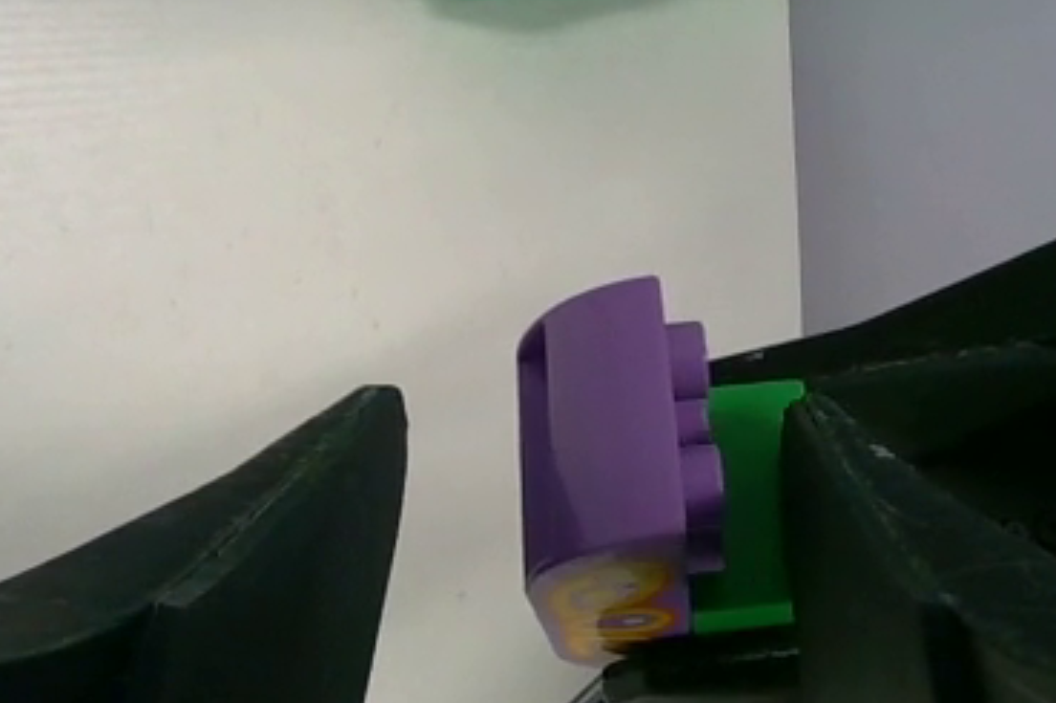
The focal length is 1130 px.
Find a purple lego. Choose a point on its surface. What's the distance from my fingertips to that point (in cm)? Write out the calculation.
Where the fingertips would meet: at (587, 414), depth: about 14.9 cm
Purple lego: at (618, 454), depth: about 11.8 cm
Ahead = object depth - fingertip depth = 11.8 - 14.9 = -3.1 cm
Right of the fingertips: about 0.4 cm
Down from the fingertips: about 0.1 cm
Distance = sqrt(ahead^2 + right^2 + down^2) = sqrt((-3.1)^2 + 0.4^2 + 0.1^2) = 3.1 cm
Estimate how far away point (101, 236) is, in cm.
32.3
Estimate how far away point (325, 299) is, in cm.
39.9
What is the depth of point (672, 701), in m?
0.146
